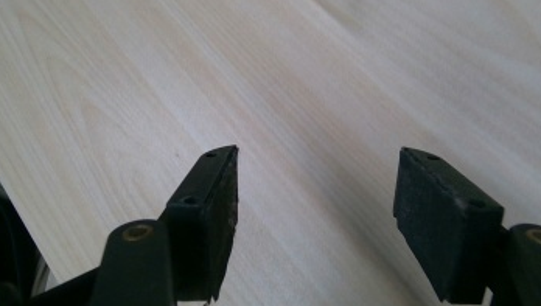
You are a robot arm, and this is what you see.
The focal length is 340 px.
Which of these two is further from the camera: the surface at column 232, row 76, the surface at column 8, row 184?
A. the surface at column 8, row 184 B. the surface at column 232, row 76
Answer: A
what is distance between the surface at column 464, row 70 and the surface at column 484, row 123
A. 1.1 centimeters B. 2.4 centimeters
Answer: B
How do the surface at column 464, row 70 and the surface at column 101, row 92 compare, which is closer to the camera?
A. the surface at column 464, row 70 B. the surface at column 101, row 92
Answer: A
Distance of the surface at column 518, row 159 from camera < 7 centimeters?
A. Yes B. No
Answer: B
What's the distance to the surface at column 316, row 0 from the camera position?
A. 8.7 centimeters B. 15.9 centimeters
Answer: B
